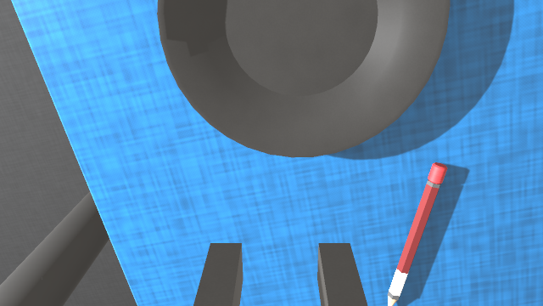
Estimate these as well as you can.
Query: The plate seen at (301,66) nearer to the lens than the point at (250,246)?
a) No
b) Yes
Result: b
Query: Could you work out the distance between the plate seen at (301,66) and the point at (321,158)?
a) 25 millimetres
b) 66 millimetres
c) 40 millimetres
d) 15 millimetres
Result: b
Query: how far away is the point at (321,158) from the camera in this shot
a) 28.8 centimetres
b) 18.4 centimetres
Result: a
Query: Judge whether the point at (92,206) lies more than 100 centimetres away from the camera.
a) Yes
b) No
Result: b
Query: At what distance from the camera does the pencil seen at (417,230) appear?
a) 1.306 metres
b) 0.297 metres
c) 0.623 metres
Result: b
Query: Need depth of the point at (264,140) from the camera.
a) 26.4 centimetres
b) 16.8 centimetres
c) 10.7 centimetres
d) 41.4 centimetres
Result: a
